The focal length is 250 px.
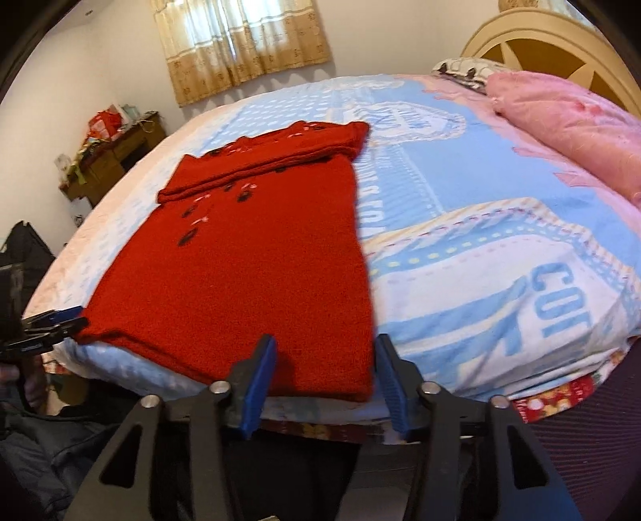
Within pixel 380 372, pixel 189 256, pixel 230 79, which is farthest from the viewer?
pixel 230 79

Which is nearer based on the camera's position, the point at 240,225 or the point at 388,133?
the point at 240,225

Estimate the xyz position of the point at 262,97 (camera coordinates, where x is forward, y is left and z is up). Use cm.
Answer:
(98.3, 30.7, 90.5)

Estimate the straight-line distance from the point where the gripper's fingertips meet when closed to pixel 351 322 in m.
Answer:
0.02

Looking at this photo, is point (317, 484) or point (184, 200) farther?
point (184, 200)

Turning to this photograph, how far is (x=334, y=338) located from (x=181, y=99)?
2.72m

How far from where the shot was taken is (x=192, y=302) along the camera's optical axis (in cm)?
17.1

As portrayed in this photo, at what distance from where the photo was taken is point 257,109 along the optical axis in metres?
0.77

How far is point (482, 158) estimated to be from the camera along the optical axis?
26.5 centimetres

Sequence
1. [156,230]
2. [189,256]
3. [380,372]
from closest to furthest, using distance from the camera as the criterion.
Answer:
[380,372]
[189,256]
[156,230]

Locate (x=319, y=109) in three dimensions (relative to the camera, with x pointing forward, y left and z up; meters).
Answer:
(0.575, 0.007, 0.466)

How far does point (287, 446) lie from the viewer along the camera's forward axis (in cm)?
18.2

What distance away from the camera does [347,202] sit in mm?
212

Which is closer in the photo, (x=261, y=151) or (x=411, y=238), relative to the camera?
(x=411, y=238)

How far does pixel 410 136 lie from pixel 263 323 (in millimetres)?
409

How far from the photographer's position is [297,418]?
13.6 centimetres

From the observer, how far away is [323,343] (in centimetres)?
12.6

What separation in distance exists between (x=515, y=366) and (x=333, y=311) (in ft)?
0.37

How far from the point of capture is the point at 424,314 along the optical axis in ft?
0.41

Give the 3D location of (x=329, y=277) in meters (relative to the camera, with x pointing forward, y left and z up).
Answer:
(0.155, -0.005, -0.001)

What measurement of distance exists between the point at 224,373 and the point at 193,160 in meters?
0.50

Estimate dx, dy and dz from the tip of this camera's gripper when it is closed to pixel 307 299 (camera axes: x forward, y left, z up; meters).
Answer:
(0.020, 0.010, 0.022)

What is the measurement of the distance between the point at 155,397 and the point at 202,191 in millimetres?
373

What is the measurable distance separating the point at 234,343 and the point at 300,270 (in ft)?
0.22

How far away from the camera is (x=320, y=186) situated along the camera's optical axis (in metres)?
0.26

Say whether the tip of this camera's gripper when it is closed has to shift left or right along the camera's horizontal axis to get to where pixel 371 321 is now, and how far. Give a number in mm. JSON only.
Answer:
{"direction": "right", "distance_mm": 25}

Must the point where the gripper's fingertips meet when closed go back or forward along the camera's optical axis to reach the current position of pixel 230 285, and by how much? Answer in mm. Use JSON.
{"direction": "forward", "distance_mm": 47}
